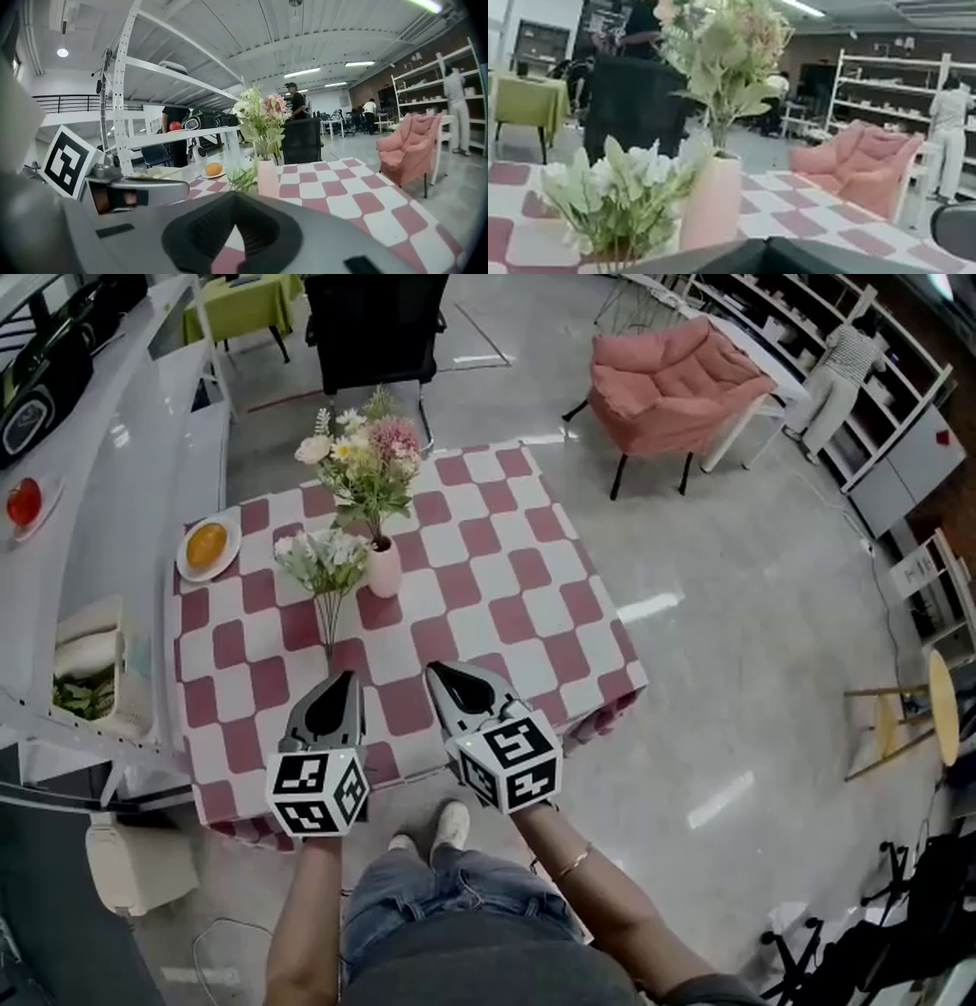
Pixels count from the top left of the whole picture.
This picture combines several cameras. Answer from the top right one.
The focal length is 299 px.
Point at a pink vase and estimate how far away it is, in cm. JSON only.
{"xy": [712, 201], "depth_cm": 27.7}
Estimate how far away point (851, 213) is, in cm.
53.8
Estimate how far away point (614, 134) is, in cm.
135.2
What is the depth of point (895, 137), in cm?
200.6
